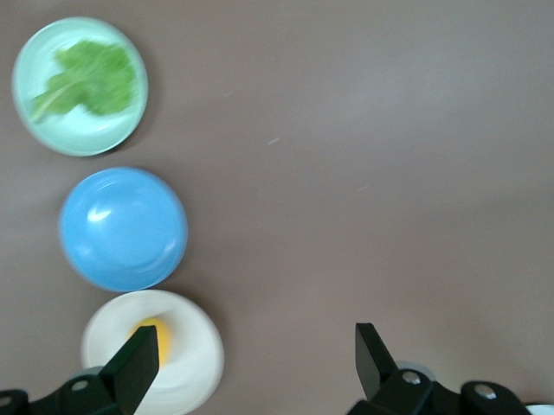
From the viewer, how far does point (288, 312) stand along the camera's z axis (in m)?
0.554

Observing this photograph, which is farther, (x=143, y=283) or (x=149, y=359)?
(x=143, y=283)

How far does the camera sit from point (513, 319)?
54.5cm

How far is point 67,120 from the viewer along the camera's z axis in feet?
1.695

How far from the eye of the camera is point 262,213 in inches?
21.07

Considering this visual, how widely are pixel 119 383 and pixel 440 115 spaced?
0.535 meters

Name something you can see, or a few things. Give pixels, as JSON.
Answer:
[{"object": "lemon", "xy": [161, 335]}]

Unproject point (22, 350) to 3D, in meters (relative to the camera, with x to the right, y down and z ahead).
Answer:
(-0.446, 0.247, 0.578)

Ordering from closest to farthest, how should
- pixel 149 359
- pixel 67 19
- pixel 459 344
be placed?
1. pixel 149 359
2. pixel 67 19
3. pixel 459 344

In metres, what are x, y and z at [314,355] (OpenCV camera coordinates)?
(0.060, 0.248, 0.561)

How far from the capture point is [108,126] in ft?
1.698

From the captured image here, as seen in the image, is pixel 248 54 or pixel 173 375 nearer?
pixel 248 54

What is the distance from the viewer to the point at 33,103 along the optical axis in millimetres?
506

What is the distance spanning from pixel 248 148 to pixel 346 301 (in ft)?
0.963

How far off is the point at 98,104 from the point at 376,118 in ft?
1.401

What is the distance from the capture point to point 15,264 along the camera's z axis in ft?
1.837

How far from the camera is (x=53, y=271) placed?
1.833 feet

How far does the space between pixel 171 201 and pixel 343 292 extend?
12.23 inches
